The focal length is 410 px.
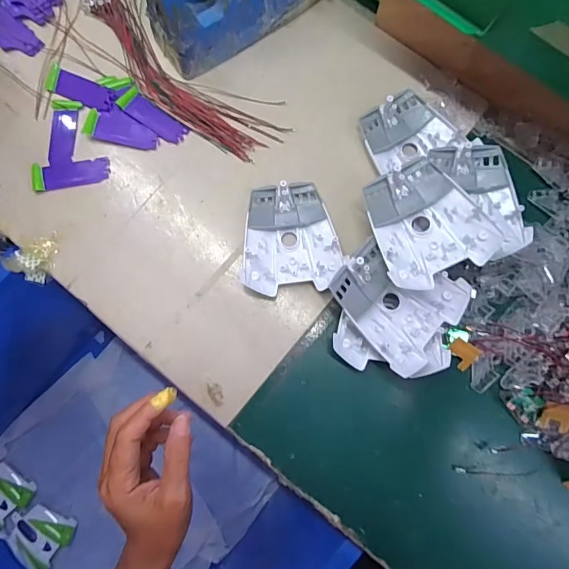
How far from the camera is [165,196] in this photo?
16.48 inches

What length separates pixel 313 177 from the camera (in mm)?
432

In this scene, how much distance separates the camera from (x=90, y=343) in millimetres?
753

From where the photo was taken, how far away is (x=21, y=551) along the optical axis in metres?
0.693

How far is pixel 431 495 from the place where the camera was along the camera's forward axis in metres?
0.379

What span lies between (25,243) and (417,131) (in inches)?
16.70

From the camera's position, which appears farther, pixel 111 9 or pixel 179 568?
pixel 179 568

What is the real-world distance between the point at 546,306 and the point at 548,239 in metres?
0.069

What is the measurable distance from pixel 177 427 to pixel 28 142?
34.1cm

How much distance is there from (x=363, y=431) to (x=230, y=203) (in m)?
0.258

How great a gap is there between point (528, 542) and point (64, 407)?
732mm

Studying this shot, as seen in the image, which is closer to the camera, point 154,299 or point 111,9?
point 154,299

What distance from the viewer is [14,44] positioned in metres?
0.442

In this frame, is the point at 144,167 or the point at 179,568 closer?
the point at 144,167

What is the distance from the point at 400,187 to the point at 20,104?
414 millimetres

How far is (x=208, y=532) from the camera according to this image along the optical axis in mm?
721

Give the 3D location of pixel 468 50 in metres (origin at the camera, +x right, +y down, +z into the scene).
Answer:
(0.184, -0.235, 0.417)

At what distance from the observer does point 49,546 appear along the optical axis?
69.8 centimetres

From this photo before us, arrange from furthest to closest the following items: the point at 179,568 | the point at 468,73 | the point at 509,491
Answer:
1. the point at 179,568
2. the point at 468,73
3. the point at 509,491

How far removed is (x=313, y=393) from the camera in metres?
0.394

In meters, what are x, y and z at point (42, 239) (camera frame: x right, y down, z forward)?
(-0.253, -0.047, 0.413)

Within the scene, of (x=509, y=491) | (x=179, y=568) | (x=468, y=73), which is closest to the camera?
(x=509, y=491)

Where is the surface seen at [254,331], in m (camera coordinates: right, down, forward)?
(-0.030, 0.046, 0.404)
